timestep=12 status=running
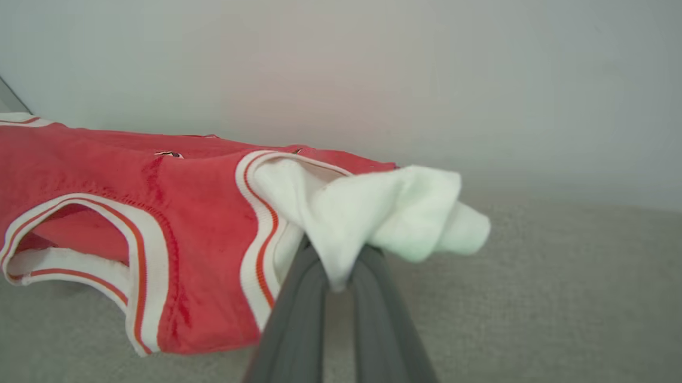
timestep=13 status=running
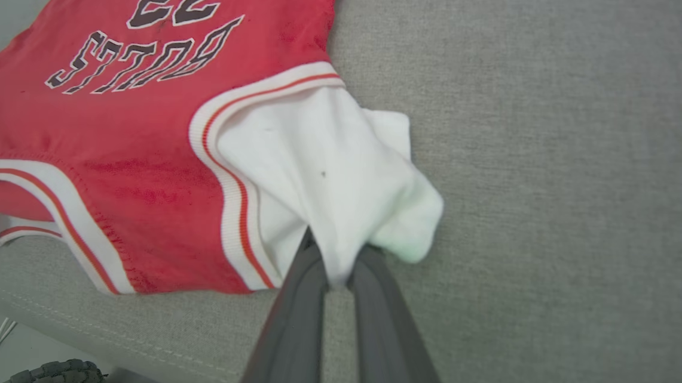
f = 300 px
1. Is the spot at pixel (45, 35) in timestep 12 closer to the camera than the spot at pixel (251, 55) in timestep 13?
no
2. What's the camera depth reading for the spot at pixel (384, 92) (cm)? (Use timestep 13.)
15.8
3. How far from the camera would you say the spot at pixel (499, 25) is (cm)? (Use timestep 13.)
16.5
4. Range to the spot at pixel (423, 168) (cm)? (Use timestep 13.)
14.3
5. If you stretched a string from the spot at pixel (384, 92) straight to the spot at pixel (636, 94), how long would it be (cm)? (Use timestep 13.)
12.4
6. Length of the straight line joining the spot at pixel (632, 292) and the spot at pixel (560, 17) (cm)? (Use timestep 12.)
28.9
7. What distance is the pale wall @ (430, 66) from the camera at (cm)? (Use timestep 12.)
38.1
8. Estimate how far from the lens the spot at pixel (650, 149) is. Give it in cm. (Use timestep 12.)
39.0
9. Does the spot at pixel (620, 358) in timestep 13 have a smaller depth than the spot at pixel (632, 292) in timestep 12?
yes
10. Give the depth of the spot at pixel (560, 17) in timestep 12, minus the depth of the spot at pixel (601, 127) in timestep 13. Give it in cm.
17.9
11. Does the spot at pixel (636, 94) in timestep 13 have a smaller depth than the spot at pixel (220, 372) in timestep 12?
yes
